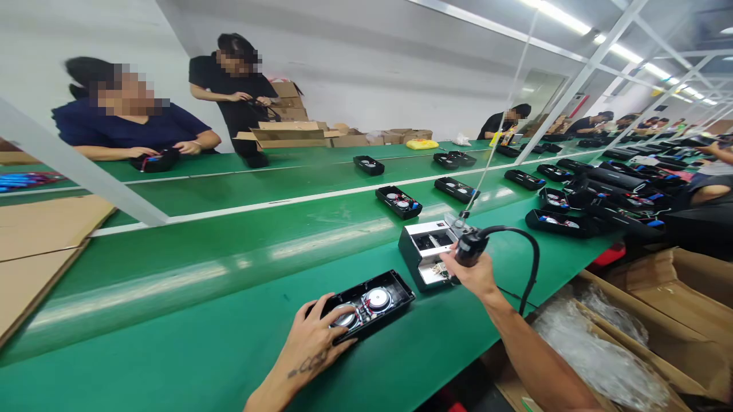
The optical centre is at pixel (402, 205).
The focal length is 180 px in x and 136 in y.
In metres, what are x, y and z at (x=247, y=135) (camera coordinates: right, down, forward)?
(-0.866, -0.517, 1.005)

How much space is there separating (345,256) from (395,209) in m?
0.283

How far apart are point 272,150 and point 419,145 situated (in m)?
1.042

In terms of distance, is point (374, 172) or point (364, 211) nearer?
point (364, 211)

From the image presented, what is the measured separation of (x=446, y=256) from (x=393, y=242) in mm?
317

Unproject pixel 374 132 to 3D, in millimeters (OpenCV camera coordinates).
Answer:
(-477, -1612, 3006)

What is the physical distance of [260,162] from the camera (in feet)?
3.390

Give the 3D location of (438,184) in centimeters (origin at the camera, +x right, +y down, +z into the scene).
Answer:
(18.9, -14.3, 93.7)

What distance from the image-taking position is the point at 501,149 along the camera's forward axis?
173.7 cm

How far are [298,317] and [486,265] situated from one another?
1.196ft

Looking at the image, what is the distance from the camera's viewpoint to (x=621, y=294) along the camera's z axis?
931 millimetres

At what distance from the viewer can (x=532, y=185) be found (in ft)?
3.555

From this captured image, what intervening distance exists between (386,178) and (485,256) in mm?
833

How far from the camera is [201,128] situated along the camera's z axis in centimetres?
111.4

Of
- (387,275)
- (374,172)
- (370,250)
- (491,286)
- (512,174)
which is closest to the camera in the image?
(491,286)

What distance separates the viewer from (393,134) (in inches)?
124.66

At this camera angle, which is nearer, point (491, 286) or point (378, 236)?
point (491, 286)

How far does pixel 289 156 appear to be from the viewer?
1077mm

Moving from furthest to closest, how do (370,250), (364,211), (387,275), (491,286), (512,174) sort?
(512,174) > (364,211) > (370,250) > (387,275) > (491,286)

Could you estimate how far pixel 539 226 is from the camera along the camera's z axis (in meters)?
0.717

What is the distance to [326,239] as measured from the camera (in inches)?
23.69

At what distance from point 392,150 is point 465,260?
1324 mm

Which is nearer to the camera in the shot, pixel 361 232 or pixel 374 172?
pixel 361 232
